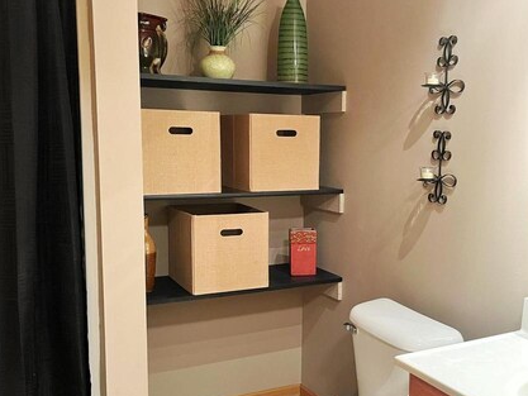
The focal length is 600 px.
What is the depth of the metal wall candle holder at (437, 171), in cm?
224.0
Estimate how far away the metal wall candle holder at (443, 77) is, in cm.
218.8
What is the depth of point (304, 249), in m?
2.994
